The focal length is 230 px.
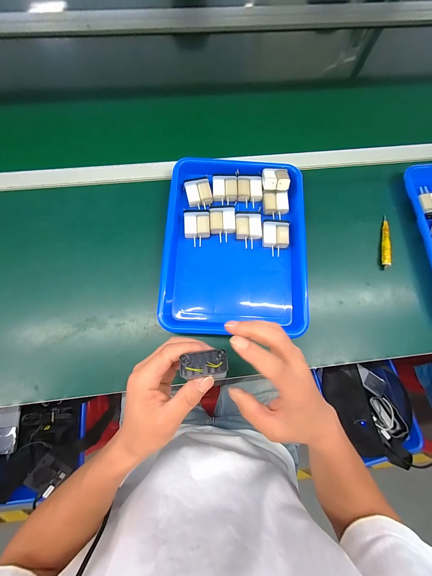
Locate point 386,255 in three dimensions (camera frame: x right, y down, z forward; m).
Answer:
(0.328, -0.062, 0.438)

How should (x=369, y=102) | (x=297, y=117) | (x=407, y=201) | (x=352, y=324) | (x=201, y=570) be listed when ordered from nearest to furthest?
1. (x=201, y=570)
2. (x=352, y=324)
3. (x=407, y=201)
4. (x=369, y=102)
5. (x=297, y=117)

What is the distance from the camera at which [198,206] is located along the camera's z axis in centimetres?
43.1

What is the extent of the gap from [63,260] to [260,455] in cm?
52.1

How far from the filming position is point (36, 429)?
1.815 ft

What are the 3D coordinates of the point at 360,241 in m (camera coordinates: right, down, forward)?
(0.292, -0.094, 0.461)

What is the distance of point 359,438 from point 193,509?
547 mm

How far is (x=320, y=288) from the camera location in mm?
430

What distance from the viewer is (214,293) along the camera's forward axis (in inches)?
16.17

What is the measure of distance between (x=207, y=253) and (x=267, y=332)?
8.93 inches

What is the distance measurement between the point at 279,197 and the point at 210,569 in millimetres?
509

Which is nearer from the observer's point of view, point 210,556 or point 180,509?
point 210,556

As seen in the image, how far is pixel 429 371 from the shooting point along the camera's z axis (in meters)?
0.797

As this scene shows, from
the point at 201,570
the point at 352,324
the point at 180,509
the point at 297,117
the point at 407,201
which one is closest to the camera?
the point at 201,570

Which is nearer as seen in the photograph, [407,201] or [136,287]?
[136,287]

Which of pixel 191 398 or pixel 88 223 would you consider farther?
pixel 88 223

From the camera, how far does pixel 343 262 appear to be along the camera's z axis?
447 millimetres

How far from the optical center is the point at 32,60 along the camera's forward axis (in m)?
1.281

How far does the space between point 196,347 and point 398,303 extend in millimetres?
410

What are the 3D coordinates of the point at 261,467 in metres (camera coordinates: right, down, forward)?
(0.076, 0.300, 0.381)

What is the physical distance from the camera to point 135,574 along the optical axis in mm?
206

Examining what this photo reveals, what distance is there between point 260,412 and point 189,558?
163mm

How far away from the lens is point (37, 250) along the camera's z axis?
0.421 meters
